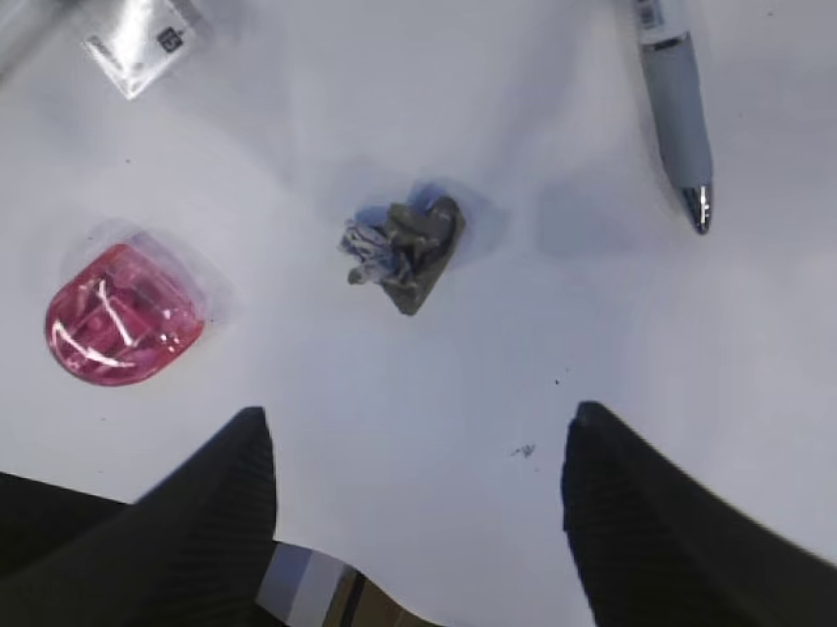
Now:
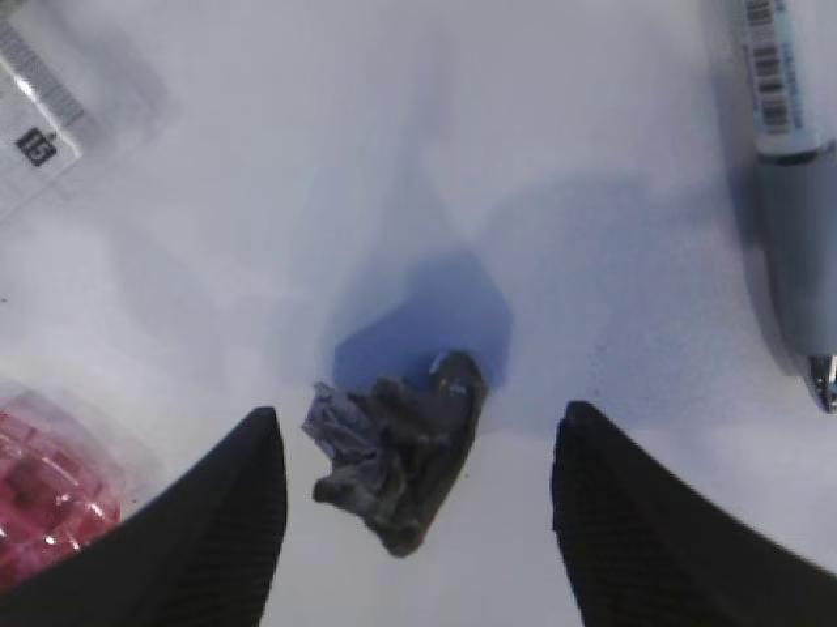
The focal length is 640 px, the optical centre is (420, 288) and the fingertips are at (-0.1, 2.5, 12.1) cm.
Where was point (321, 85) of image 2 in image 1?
out of view
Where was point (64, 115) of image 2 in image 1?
[189, 18]
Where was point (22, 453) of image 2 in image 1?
[141, 271]
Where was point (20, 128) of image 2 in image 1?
[160, 27]
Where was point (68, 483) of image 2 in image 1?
[172, 297]
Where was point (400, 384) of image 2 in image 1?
[406, 208]
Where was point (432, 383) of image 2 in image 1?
[427, 212]
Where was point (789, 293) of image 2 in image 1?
[666, 143]
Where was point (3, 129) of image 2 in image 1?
[146, 26]
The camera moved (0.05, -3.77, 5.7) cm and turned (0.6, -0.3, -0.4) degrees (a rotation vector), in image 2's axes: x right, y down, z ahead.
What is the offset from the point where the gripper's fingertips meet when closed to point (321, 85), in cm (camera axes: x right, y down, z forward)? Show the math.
In image 1: out of view, so can't triangulate
Estimated depth ≈ 11.0 cm
Right of the camera = (x - centre x) × depth / focal length = (321 - 420) × 11.0 / 640 = -1.7 cm
Down from the camera = (y - centre y) × depth / focal length = (85 - 288) × 11.0 / 640 = -3.5 cm
From the fingertips = (right, down, depth) - fingertips = (-1.7, -3.5, 11.0) - (-0.1, 2.5, 12.1) = (-1.6, -6.0, -1.1) cm
Between the fingers? no
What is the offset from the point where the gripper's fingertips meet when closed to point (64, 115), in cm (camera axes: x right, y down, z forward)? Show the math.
In image 1: (189, 18)
Lens distortion: small
Without the rotation = (189, 18) rotated by (-0.6, 0.3, 0.4) degrees = (196, 25)
Disparity in x = 196 - 64 = 132 px
Pixels from centre = 196 - 420 = -224 px
Depth = (focal length × move right - pixels from centre × move ahead) / disparity = (640 × 0.05 - (-224) × 5.7) / 132 = (32 - (-1276.8)) / 132 = 1308.8 / 132 = 9.9 cm
Right of the camera = (x - centre x) × depth / focal length = (64 - 420) × 9.9 / 640 = -5.5 cm
Down from the camera = (y - centre y) × depth / focal length = (115 - 288) × 9.9 / 640 = -2.7 cm
From the fingertips = (right, down, depth) - fingertips = (-5.5, -2.7, 9.9) - (-0.1, 2.5, 12.1) = (-5.4, -5.2, -2.2) cm
Between the fingers? no
